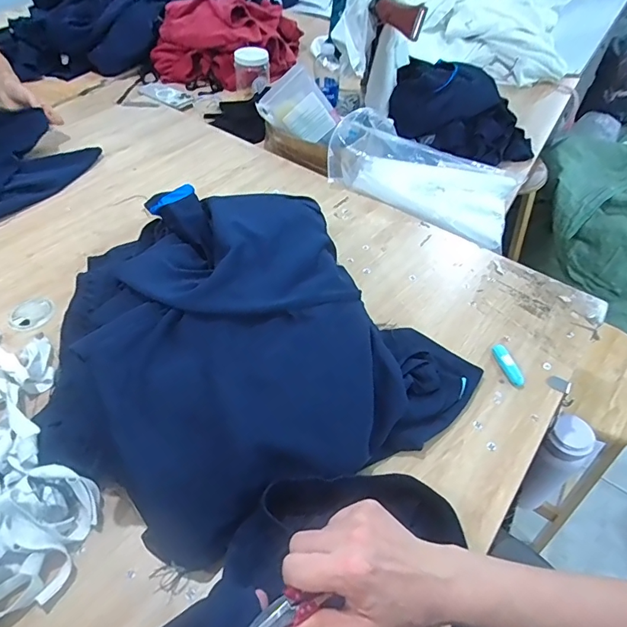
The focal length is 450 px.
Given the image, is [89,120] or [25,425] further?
[89,120]

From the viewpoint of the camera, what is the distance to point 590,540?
1.185 meters

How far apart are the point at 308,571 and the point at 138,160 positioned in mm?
924

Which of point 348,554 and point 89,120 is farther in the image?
point 89,120

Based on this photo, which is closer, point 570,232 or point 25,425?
point 25,425

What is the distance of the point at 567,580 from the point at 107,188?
0.932 metres

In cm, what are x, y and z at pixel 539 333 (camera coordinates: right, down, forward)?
(34.3, 3.1, 67.8)

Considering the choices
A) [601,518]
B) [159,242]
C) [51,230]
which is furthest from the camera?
[601,518]

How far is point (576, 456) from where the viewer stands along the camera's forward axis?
646 millimetres

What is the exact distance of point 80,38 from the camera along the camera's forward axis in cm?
123.6

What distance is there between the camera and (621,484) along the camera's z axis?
1.266m

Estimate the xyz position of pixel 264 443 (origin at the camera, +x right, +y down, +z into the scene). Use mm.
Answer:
(-53, 140, 482)

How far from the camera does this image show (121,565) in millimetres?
471

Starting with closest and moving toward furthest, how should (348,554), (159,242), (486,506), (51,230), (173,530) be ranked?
(348,554) → (173,530) → (486,506) → (159,242) → (51,230)

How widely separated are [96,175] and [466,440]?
0.858 meters

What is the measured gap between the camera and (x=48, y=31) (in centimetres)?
121.0

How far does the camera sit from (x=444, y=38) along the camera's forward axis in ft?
4.435

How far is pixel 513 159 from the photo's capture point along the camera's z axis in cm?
107.7

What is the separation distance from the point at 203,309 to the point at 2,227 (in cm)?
54.3

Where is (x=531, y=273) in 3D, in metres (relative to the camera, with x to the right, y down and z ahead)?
(0.369, -0.068, 0.754)

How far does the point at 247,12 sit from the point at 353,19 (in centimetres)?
48.6

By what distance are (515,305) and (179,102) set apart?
0.979 meters

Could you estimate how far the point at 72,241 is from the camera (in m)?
0.790
